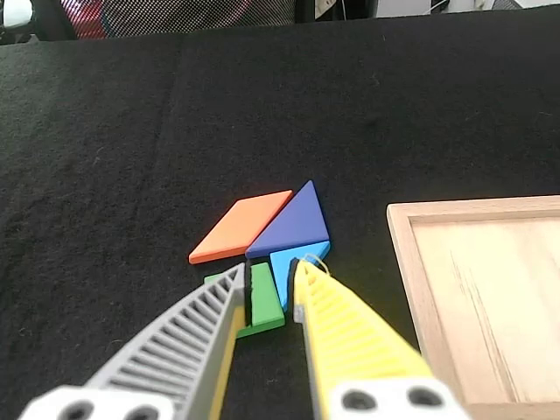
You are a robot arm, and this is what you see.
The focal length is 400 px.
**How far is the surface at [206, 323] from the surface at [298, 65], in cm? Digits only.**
29.0

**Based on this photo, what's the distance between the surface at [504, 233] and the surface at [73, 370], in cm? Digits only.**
23.4

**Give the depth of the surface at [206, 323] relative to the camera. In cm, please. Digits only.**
10.4

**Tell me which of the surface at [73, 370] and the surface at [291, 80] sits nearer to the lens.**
surface at [73, 370]

